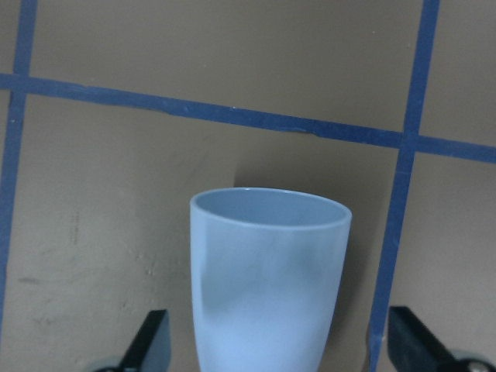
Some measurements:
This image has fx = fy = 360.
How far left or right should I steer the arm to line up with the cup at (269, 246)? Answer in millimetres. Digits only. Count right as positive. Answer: -4
